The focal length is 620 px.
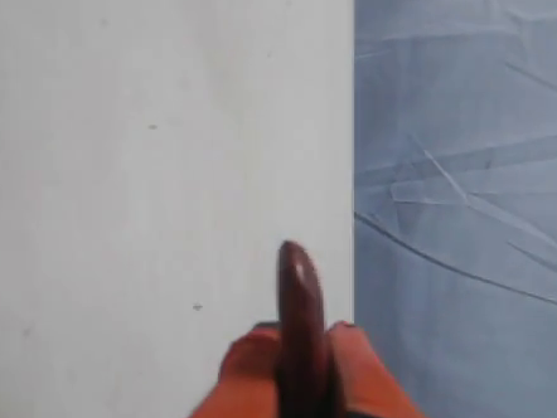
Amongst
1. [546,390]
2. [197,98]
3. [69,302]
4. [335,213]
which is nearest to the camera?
[69,302]

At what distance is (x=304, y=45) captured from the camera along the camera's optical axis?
0.351m

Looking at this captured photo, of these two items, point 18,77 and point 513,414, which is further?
point 513,414

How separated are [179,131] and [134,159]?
30 mm

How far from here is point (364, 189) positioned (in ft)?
1.987

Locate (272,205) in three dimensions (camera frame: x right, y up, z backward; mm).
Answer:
(-3, 2, -330)

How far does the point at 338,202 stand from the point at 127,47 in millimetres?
250

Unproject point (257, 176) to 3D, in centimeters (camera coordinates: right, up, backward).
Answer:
(-1.0, 1.6, -31.1)

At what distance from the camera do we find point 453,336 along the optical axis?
604mm

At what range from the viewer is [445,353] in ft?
2.003

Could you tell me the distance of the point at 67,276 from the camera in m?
0.193

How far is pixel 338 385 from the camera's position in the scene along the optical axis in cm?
9.6

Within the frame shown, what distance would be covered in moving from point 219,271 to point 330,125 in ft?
0.533

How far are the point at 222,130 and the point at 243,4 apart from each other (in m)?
0.059

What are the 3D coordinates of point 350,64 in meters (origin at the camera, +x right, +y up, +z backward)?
(0.051, 0.102, -0.436)

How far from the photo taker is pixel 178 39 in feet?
0.771

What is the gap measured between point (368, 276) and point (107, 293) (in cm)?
44.2

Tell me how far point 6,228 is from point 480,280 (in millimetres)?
492

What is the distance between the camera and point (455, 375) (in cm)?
61.2

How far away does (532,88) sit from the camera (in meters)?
0.524

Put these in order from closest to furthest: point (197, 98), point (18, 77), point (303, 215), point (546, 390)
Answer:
point (18, 77) → point (197, 98) → point (303, 215) → point (546, 390)

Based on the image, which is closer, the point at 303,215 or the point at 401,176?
the point at 303,215

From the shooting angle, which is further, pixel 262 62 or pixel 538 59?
pixel 538 59
